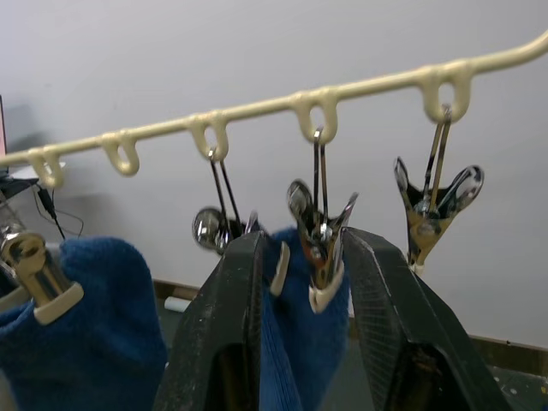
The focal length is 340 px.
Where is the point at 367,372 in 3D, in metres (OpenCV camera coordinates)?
(0.022, 0.040, 0.079)

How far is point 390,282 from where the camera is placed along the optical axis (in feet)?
0.237

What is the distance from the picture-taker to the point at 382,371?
0.228ft

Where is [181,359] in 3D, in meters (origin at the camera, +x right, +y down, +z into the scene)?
(-0.017, 0.028, 0.061)

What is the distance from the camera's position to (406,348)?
62mm

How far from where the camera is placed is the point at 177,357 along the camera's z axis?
0.061 m

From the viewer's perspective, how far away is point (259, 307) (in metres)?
0.075

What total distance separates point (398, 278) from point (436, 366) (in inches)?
0.73

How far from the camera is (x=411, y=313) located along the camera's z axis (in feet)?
0.215

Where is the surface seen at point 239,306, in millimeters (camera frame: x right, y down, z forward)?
(-7, 21, 68)

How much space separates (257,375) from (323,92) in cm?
13.6

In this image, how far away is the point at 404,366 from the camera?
64 mm

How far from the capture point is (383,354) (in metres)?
0.070

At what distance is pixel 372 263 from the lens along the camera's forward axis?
0.080 metres

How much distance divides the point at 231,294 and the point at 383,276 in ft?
0.109
